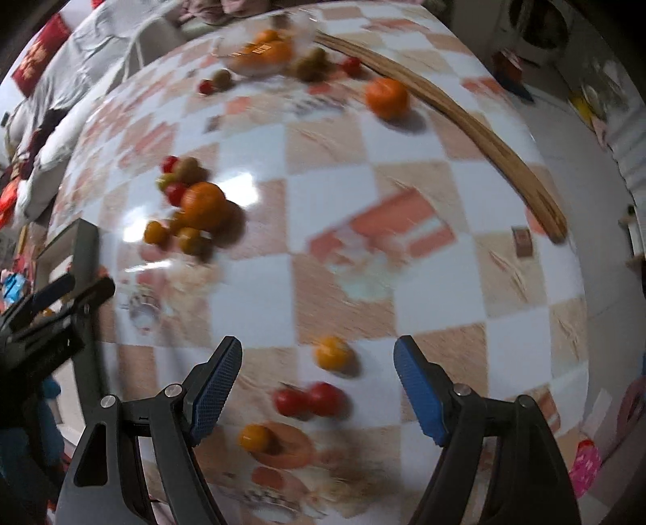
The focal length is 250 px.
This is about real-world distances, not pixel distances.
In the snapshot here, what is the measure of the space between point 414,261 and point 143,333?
236mm

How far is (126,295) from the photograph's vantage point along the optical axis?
19.5 cm

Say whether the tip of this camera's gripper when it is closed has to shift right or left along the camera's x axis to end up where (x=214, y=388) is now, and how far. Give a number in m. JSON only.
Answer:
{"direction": "left", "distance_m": 0.040}

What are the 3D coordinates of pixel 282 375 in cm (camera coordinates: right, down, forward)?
(-2.3, 6.8, 16.0)

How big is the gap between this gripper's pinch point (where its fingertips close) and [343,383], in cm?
4.5

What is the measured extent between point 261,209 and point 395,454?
8.18 inches

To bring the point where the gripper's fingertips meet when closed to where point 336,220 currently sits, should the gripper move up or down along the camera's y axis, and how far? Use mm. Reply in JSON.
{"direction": "up", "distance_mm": 75}

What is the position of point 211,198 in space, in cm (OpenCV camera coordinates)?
(-7.6, -5.6, 16.2)

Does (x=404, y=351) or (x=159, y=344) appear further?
(x=159, y=344)

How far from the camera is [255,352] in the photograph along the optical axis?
0.165 meters

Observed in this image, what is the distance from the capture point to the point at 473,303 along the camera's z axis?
5.78 inches

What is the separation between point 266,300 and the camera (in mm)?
170

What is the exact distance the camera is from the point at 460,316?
0.147 m

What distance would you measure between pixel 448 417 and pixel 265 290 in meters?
0.139

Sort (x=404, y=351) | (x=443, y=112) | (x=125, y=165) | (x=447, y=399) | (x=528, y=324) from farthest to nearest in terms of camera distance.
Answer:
(x=125, y=165), (x=443, y=112), (x=528, y=324), (x=404, y=351), (x=447, y=399)

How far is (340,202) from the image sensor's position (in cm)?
17.4

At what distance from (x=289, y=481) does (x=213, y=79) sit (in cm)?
40.9

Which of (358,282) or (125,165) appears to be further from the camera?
(125,165)

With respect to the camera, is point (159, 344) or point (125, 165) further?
point (125, 165)

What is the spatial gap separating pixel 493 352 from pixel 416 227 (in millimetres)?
107

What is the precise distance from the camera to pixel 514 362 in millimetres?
132

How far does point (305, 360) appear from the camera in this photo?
15.9cm

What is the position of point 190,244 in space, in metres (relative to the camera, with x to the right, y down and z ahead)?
(-0.096, -0.024, 0.171)

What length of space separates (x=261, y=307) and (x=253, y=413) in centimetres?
8.0

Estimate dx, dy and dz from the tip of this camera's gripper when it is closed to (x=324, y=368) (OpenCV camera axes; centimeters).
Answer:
(0.3, 2.0, 1.6)

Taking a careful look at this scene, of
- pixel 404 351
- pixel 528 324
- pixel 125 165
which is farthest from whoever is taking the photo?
pixel 125 165

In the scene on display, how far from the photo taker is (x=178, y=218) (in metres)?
0.176
